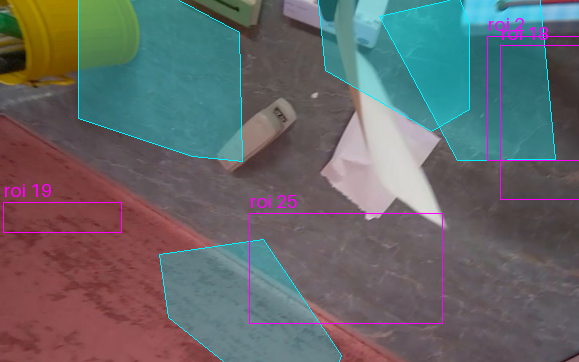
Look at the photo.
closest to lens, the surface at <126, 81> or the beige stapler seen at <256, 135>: the beige stapler seen at <256, 135>
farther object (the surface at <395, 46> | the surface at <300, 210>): the surface at <300, 210>
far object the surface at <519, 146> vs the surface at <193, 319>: the surface at <193, 319>
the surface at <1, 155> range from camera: 550 millimetres
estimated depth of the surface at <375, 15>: 254 millimetres
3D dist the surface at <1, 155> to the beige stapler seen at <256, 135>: 457 millimetres
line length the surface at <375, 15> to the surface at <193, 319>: 417 millimetres
